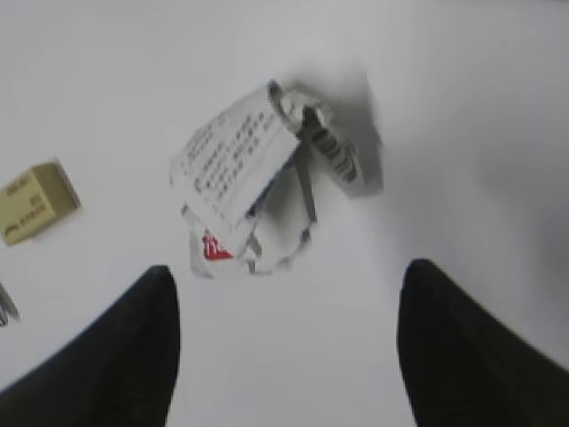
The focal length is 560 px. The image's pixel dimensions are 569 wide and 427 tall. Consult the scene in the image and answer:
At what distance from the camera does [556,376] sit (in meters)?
0.08

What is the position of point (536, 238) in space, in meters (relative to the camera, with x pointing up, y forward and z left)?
(-0.007, 0.163, -0.072)

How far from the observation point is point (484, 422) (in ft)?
0.25

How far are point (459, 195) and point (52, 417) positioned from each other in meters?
0.13

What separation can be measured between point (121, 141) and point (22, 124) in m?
0.05

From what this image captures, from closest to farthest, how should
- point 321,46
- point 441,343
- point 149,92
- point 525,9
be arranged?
point 441,343
point 525,9
point 321,46
point 149,92

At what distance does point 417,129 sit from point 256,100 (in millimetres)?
49

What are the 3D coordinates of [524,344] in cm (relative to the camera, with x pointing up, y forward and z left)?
(-2.0, 8.6, -3.6)

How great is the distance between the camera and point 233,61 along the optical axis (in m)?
0.18

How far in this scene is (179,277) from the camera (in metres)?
0.22

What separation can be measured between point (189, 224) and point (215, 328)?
4.1cm

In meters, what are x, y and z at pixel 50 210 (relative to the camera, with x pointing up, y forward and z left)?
(0.001, 0.218, 0.089)

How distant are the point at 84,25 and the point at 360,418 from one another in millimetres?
170

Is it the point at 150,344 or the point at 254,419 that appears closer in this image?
the point at 150,344

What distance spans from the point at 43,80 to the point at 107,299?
89 millimetres

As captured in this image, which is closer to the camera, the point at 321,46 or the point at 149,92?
the point at 321,46

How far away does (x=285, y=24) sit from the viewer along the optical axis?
17.5cm

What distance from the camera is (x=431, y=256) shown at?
0.18 meters

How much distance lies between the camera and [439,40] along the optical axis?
15.9 centimetres

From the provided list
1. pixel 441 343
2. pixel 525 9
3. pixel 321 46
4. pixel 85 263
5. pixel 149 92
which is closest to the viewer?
pixel 441 343

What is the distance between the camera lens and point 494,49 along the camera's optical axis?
15.4cm

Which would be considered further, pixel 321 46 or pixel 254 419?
pixel 254 419

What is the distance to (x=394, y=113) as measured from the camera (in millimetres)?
169
